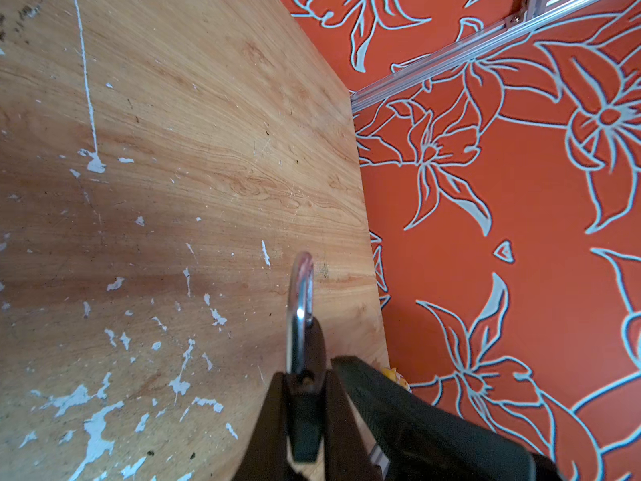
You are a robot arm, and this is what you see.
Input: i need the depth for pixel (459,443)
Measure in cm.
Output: 10.7
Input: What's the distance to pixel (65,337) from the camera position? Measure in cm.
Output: 14.5
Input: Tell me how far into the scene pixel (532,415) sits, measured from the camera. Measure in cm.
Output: 54.8
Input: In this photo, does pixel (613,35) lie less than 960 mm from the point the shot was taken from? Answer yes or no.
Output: Yes
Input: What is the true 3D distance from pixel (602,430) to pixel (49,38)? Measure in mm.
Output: 848
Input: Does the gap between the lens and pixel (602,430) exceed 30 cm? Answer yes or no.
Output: Yes
